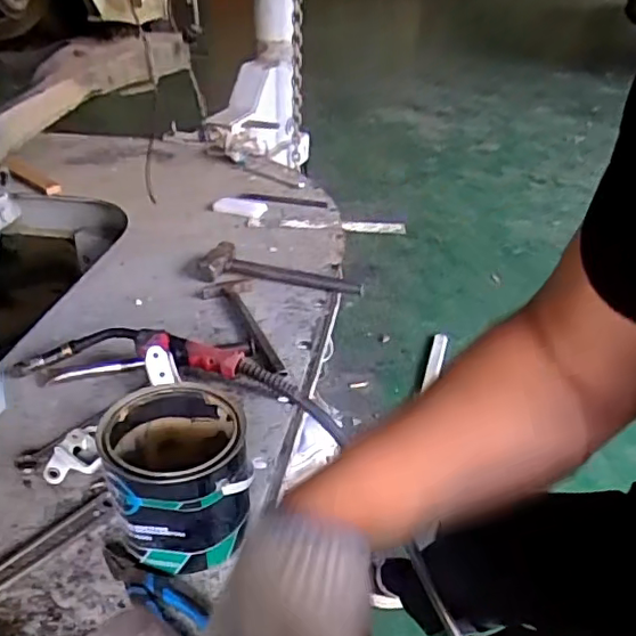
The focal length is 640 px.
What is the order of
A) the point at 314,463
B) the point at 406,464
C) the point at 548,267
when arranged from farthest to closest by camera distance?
the point at 548,267 > the point at 314,463 > the point at 406,464

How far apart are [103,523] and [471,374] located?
515 mm

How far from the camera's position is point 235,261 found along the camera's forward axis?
4.117ft

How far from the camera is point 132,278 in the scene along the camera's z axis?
1.261 m

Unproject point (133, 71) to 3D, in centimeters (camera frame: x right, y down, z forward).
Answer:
(-29.6, -37.8, 105.5)

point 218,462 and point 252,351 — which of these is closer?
point 218,462

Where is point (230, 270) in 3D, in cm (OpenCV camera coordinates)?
(-17.3, -8.2, 124.1)

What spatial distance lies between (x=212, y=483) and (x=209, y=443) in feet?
0.488

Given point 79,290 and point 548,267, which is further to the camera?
point 548,267

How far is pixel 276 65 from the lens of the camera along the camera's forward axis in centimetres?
223.8

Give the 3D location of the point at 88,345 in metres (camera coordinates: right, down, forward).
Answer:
(-0.366, 0.048, 0.983)

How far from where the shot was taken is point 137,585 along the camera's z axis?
63.2 cm

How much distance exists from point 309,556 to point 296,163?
222.0 cm

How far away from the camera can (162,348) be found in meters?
0.941

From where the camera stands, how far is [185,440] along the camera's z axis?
2.468ft

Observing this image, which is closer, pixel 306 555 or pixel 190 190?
pixel 306 555

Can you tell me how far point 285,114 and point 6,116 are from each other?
4.808 ft

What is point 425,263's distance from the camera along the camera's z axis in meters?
2.402

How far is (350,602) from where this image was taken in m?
0.293

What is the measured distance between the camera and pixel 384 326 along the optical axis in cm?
207.8

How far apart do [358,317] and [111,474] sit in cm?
152.3

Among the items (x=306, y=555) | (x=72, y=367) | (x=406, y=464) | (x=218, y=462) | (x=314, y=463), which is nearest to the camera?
(x=306, y=555)

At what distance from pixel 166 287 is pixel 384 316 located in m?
1.010
